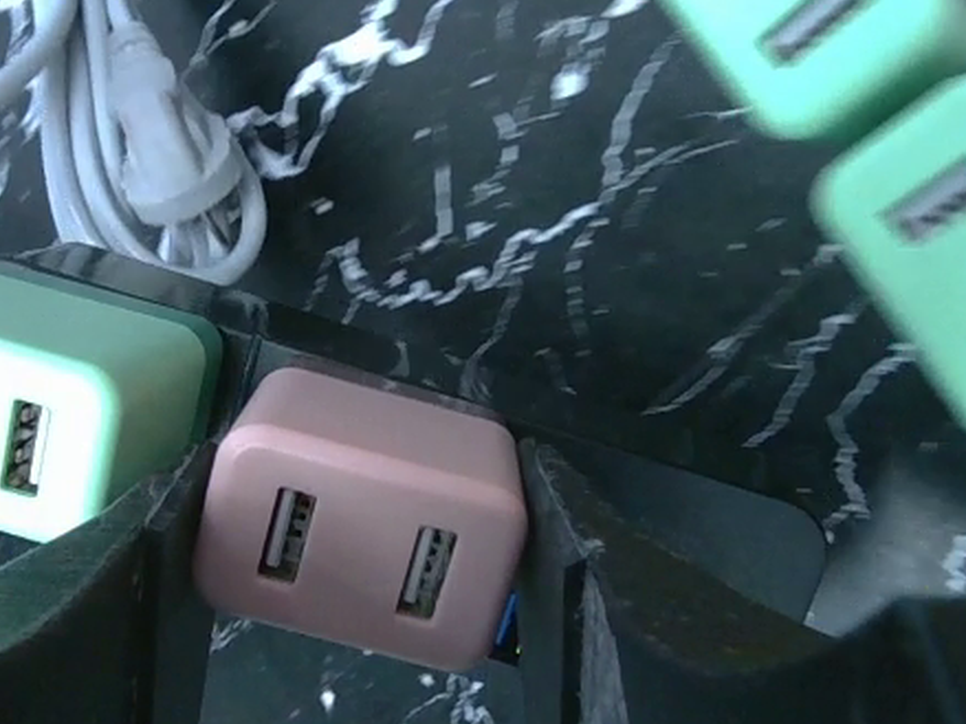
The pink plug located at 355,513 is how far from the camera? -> about 117 millimeters
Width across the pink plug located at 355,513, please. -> about 39 millimeters
